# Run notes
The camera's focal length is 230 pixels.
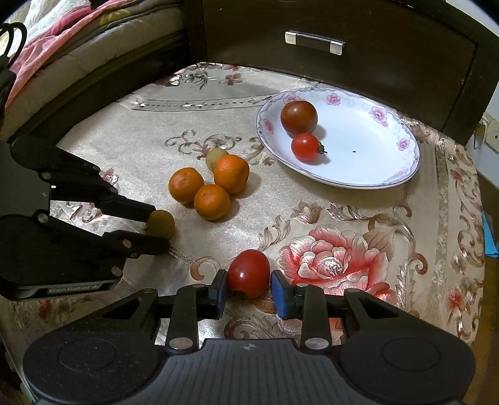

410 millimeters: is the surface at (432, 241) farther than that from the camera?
no
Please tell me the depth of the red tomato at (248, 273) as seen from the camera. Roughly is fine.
131 millimeters
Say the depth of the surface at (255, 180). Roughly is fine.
223 millimeters
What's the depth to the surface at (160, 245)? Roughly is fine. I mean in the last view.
172 millimeters
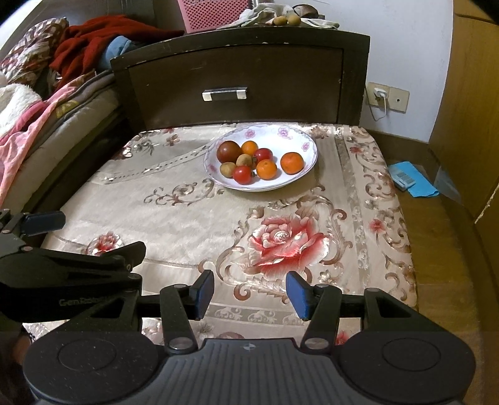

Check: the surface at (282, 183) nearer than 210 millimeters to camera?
no
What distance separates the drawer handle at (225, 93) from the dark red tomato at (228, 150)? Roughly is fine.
147 millimeters
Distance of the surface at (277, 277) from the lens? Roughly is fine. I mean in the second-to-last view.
119 millimeters
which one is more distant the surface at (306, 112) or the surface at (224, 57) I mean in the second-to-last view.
the surface at (224, 57)
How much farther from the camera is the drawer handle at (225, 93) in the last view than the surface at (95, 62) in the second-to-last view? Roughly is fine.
148 millimeters
